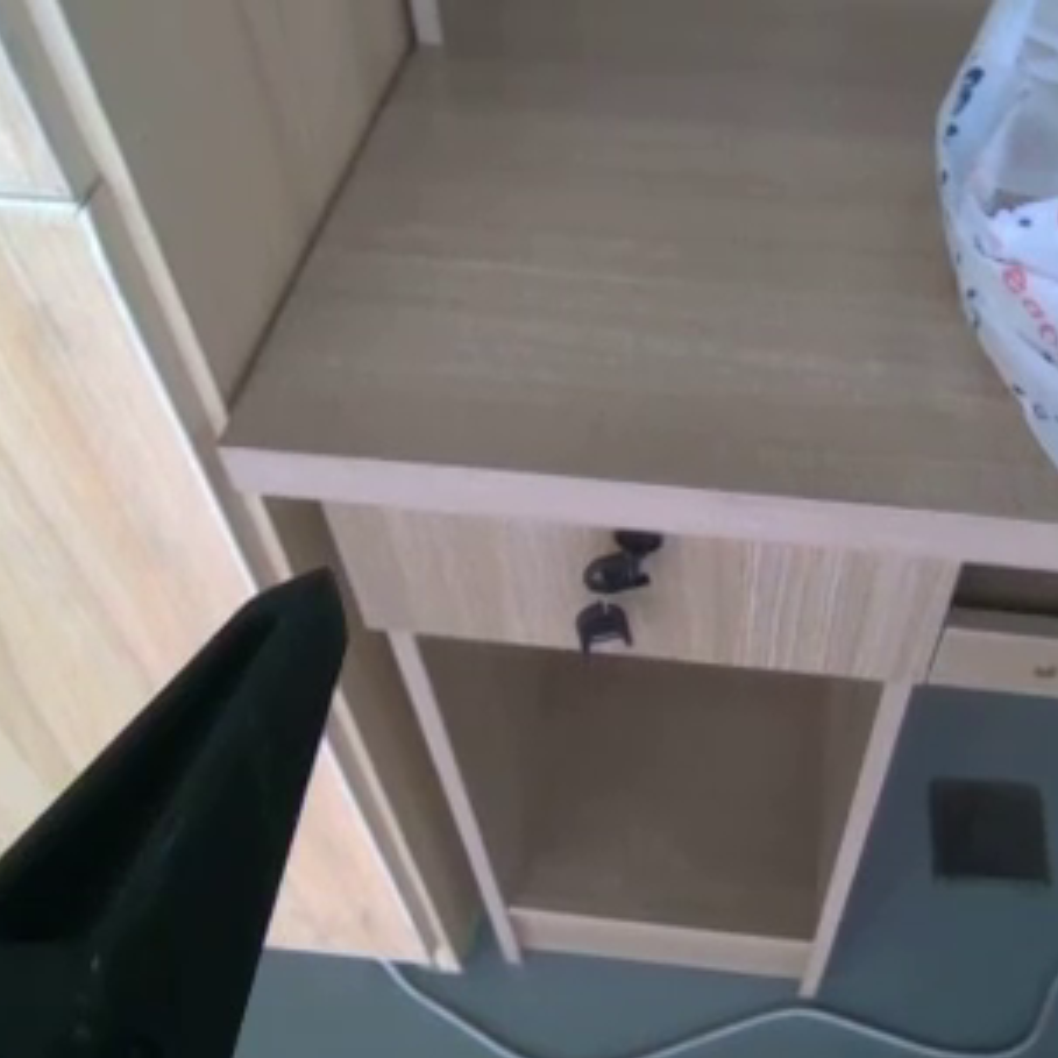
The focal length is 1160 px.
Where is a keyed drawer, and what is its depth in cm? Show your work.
Position in the image: (752, 605)
Edge pixels: (348, 564), (936, 622)
Apparent size = √((936 − 348)² + (622 − 564)²) = 591 px
Actual size ≈ 28.1 cm
Distance = focal length × actual size / apparent size = 1160 × 28.1 / 591 = 55.2 cm
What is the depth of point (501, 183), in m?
0.59
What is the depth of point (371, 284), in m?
0.54
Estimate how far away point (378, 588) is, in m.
0.57
